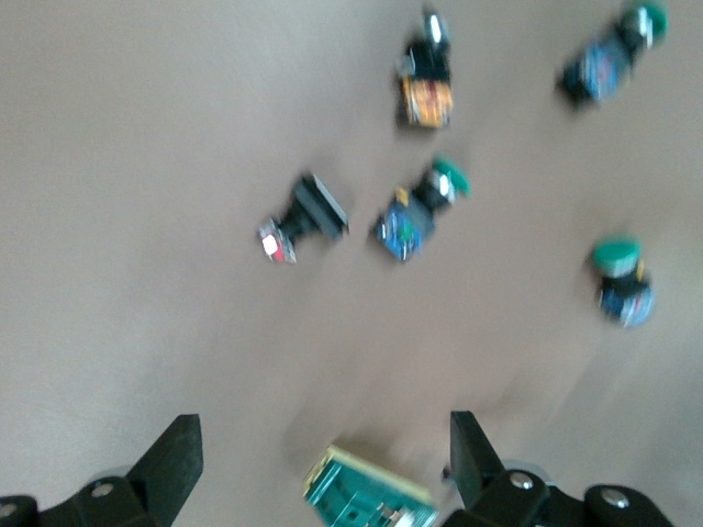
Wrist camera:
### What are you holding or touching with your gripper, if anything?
Nothing appears to be held; a teal part lies between the fingers without visibly being gripped.

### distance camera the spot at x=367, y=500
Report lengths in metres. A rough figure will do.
0.35 m.

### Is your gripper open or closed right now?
It's open, with a wide gap between the two black fingers.

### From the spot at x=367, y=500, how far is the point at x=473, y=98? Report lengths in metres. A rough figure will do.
0.34 m.

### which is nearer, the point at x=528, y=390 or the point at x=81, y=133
The point at x=81, y=133.

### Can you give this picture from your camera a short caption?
Small electrical components scattered on a plain surface

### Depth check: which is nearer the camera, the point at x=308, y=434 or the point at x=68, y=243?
The point at x=68, y=243.

